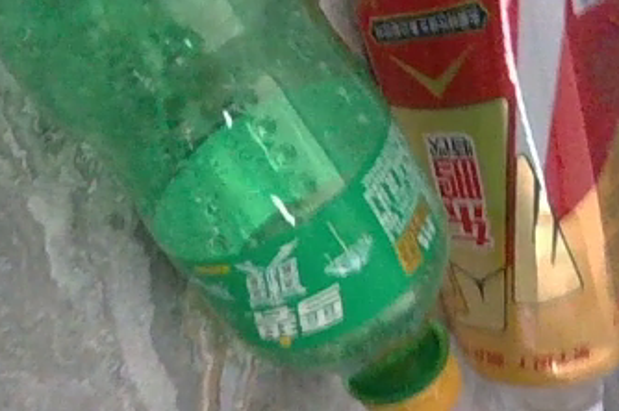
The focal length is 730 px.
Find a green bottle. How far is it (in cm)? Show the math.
Location: (254, 182)
Opposite edges: (150, 232), (365, 69)
Span in pixels = √((365 - 150)² + (232 - 69)²) = 270 px
Real span ≈ 5.7 cm
Depth = focal length × real span / span in pixels = 730 × 5.7 / 270 = 15.4 cm
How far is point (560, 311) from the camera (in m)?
0.222
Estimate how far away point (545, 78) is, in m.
0.188
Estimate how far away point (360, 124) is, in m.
0.150
